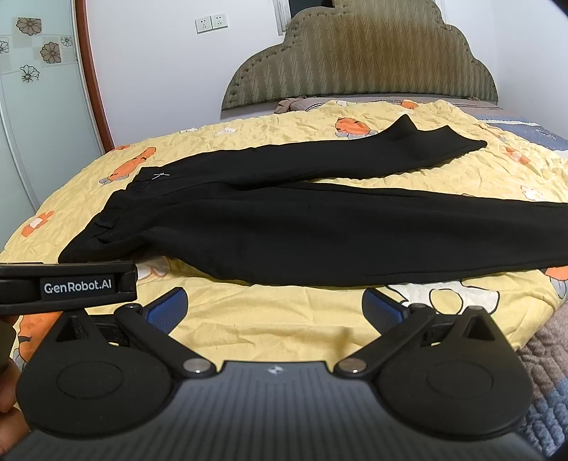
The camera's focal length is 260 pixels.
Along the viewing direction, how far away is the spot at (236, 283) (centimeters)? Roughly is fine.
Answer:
22 centimeters
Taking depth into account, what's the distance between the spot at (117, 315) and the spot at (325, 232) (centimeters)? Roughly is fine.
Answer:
21 centimeters
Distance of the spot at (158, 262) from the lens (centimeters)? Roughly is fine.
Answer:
25 centimeters
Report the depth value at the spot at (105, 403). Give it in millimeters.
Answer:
38 millimeters
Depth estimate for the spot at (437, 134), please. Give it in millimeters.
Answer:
463 millimeters
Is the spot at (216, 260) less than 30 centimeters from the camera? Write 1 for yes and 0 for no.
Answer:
1
